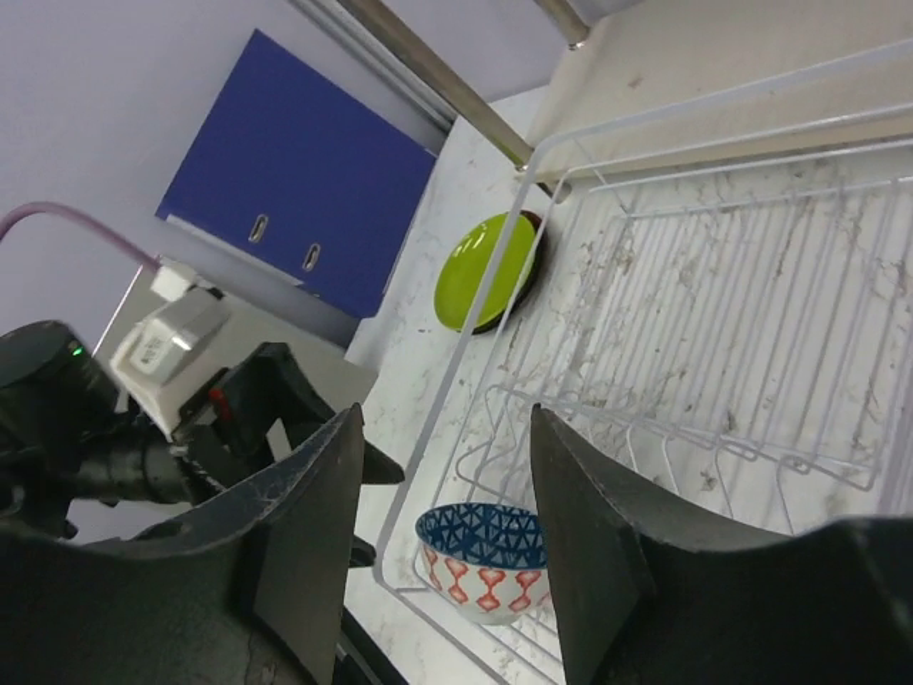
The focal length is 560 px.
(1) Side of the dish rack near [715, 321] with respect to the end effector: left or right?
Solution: right
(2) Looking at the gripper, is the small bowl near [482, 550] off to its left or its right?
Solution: The small bowl near [482, 550]? right.
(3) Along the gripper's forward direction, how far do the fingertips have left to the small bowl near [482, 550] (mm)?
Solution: It's 81 millimetres.
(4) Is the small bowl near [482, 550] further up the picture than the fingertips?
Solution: No.
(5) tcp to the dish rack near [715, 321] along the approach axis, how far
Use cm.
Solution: Estimated 21.2 centimetres.
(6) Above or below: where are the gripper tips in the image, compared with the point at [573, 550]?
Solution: The gripper tips appear above the point at [573, 550] in the image.
